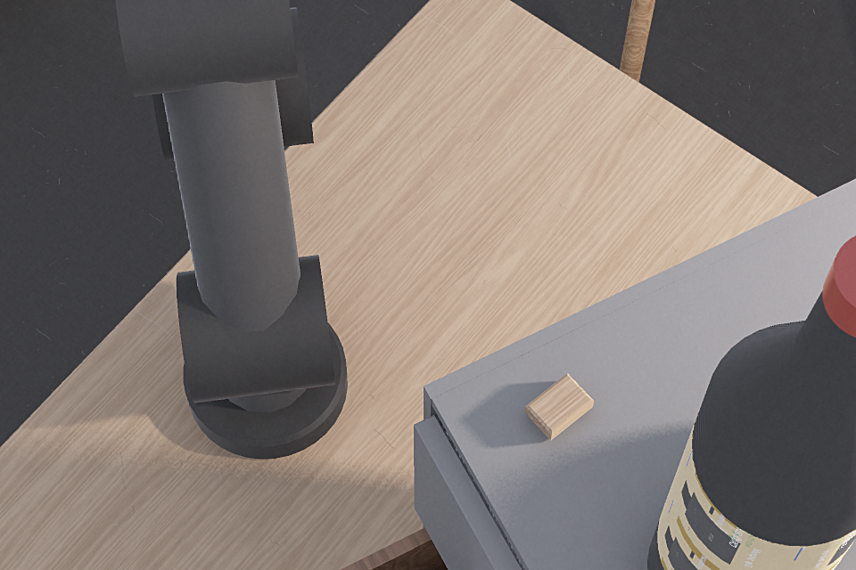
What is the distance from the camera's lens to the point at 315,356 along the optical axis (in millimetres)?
1306

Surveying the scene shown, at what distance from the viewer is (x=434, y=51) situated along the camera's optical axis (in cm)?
159.0

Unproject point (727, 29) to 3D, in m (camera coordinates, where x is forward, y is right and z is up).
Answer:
(2.499, 0.423, 0.361)

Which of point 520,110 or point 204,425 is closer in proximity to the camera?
point 204,425

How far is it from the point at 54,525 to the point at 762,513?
0.86 m

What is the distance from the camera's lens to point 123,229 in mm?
2352

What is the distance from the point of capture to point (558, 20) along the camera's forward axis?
2506 mm

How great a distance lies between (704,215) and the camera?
1516 millimetres

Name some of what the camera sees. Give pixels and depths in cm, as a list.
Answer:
- block (559, 406): 83.9 cm

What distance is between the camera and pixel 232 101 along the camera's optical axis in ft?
3.82

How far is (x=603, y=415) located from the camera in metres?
0.85

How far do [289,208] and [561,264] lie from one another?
31.5 centimetres

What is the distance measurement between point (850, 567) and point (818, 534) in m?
0.17

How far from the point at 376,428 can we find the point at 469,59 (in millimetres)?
365

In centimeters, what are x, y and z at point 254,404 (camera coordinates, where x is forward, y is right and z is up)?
(138.3, -13.6, -9.4)

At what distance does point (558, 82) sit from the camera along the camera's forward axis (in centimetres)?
157.6

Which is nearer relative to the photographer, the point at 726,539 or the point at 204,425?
the point at 726,539

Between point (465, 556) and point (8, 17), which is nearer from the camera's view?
point (465, 556)
